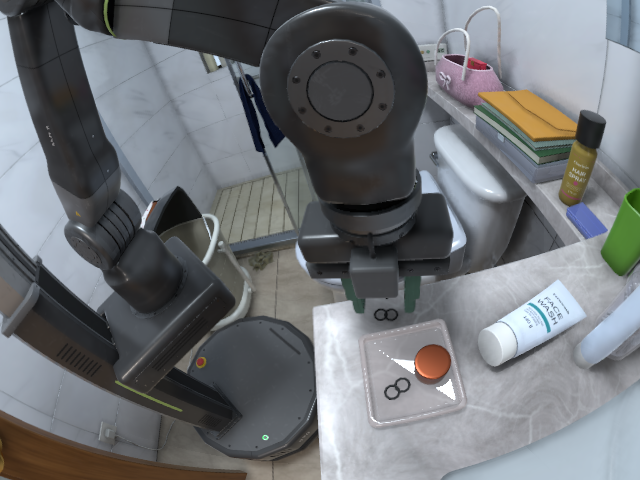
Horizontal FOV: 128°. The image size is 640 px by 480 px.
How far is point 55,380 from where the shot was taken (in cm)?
60.0

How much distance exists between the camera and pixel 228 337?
102.8 centimetres

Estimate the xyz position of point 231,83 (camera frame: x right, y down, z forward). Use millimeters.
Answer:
(-602, -1064, 1678)

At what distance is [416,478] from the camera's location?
0.601 ft

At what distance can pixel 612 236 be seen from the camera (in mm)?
233

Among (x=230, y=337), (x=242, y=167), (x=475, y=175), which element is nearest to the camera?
(x=475, y=175)

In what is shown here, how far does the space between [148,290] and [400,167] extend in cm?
49.5

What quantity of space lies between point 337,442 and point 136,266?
430 millimetres

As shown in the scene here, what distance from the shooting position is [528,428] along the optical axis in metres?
0.178

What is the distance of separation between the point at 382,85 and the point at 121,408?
4.537ft

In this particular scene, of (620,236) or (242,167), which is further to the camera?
(242,167)

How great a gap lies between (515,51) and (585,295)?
25.47 inches

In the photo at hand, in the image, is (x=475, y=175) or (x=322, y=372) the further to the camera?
(x=475, y=175)

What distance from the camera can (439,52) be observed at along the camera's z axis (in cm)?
88.2

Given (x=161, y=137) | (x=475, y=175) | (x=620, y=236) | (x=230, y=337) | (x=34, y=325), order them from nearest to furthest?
1. (x=620, y=236)
2. (x=34, y=325)
3. (x=475, y=175)
4. (x=230, y=337)
5. (x=161, y=137)

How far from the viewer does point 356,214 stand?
0.161m

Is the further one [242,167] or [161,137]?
[242,167]

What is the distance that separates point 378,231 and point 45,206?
1.206 m

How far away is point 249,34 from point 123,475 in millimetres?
807

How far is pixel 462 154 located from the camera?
740 millimetres

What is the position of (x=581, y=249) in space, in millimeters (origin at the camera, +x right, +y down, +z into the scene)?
(366, 13, 281)

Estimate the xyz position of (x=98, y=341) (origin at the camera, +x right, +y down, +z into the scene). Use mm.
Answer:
(-422, 193, 405)

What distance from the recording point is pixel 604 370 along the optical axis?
17.6 centimetres
